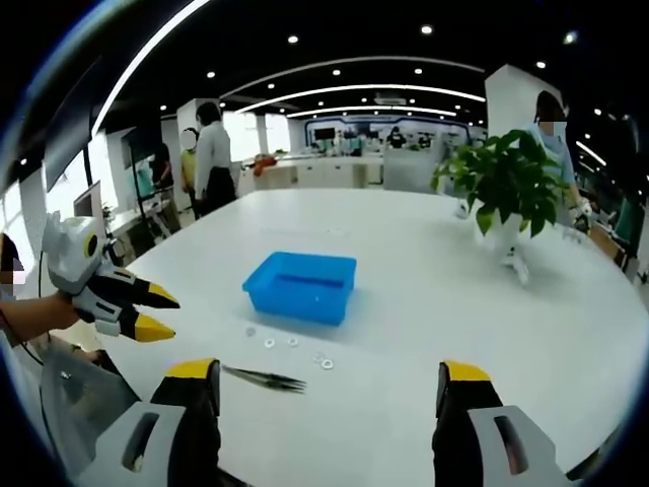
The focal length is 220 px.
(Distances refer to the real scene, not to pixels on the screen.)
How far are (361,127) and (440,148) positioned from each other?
2.869 meters

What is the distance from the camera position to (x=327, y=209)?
2.594 feet

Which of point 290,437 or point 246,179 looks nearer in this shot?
point 290,437

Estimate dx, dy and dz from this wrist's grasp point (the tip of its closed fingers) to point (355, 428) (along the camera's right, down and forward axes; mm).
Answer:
(26, 121, 51)

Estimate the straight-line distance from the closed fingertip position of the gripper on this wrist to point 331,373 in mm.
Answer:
144

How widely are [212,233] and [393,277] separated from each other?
24.69 inches

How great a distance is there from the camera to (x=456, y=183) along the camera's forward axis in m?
0.474

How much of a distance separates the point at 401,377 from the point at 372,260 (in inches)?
10.99

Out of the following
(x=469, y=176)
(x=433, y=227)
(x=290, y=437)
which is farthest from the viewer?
(x=433, y=227)

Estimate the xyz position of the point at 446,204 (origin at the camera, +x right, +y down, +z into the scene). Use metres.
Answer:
(0.519, -0.235, 0.808)

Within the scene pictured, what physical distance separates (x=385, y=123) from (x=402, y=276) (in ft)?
17.203

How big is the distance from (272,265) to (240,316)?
117 mm

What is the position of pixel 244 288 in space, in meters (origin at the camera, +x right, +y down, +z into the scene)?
(-0.133, 0.049, 0.326)

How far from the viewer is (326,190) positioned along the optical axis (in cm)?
107.4

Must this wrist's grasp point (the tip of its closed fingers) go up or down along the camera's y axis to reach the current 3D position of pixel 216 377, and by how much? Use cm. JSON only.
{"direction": "down", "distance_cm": 2.0}

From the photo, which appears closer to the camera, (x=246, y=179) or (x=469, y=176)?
(x=469, y=176)

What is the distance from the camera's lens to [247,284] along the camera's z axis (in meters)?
0.336

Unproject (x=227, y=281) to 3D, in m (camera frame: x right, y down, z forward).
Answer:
(-0.217, 0.050, 0.431)

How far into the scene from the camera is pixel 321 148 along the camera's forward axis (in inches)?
183.83

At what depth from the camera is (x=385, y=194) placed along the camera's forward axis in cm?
94.8

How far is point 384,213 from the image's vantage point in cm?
72.3

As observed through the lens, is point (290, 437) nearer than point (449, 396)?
No

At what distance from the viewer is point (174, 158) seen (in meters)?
3.256

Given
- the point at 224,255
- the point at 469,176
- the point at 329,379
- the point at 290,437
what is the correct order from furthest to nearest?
1. the point at 224,255
2. the point at 469,176
3. the point at 329,379
4. the point at 290,437

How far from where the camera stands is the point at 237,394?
214mm

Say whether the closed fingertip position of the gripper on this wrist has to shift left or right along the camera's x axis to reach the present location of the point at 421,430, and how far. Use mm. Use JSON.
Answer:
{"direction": "right", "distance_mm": 98}

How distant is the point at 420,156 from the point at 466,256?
128.2cm
